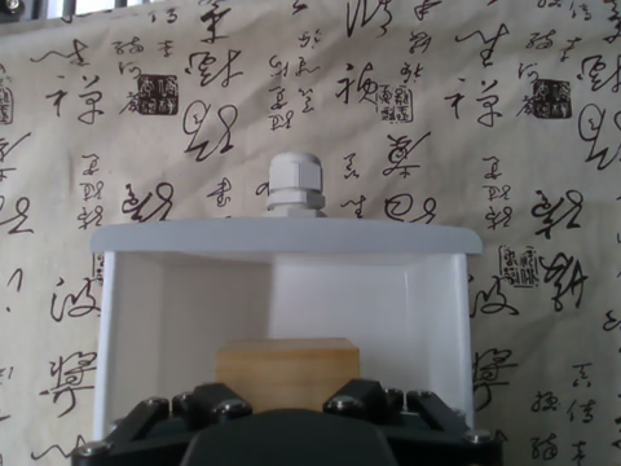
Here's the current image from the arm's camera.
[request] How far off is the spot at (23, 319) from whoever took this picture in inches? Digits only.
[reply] 16.3
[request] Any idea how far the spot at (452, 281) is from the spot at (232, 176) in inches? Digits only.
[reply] 8.9
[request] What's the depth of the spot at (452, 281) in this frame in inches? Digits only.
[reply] 9.9
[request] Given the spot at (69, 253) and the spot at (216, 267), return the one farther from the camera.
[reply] spot at (69, 253)
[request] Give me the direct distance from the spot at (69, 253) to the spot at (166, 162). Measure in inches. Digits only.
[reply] 3.8
